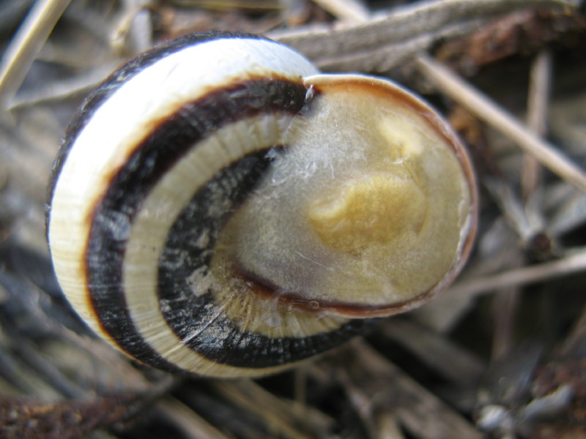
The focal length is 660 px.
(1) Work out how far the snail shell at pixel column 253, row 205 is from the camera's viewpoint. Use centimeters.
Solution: ~3.2 cm
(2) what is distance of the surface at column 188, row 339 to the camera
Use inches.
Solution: ~1.3 in
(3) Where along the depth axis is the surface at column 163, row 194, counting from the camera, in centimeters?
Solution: ~3.0 cm
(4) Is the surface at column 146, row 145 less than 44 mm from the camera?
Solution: yes
